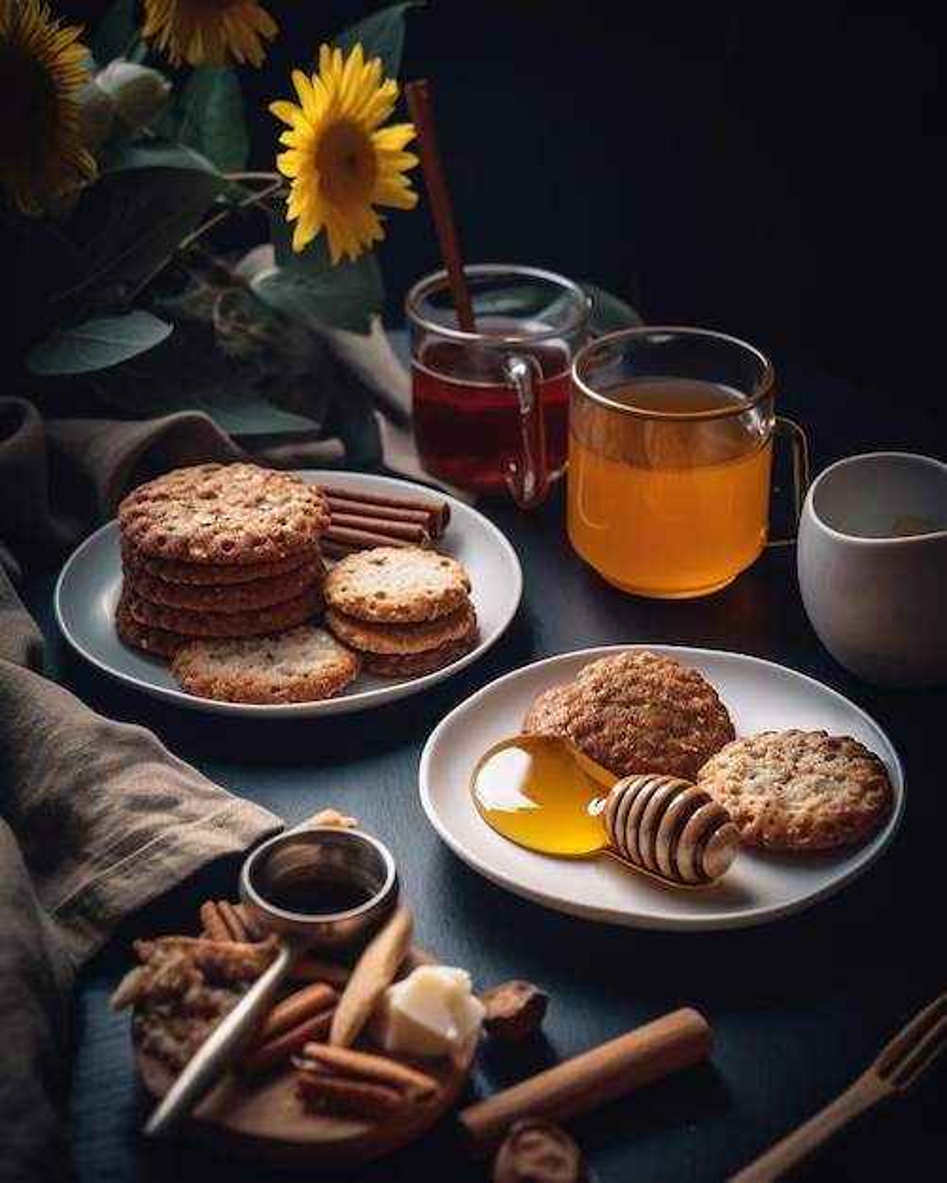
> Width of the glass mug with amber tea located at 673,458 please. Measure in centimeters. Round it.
10 centimeters
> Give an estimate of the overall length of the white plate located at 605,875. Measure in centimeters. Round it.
17 centimeters
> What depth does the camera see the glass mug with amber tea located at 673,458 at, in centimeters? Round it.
97 centimeters
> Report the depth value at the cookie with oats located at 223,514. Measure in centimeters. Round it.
96 centimeters
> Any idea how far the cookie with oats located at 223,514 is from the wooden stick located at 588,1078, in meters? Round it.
0.32 meters
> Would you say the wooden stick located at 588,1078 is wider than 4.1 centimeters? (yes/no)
no
